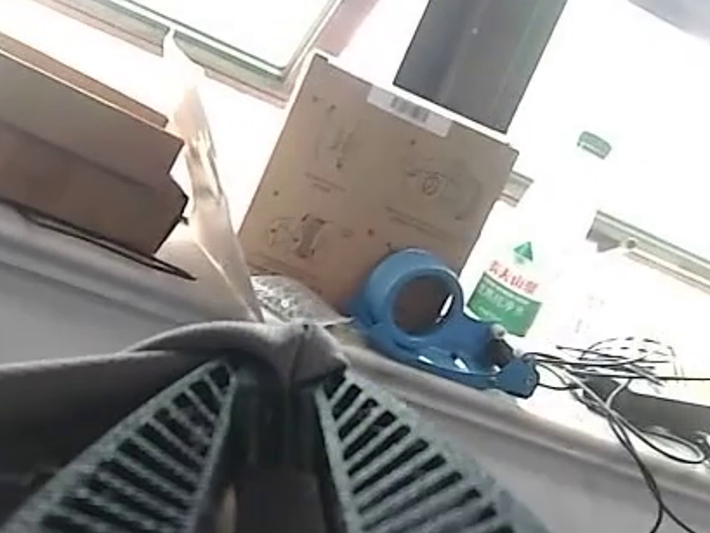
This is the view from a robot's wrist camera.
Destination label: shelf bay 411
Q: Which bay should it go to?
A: shelf bay 411
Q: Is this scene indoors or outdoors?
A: indoors
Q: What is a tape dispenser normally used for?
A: holding and cutting tape
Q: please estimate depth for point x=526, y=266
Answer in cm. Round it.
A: 91
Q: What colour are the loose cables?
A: black
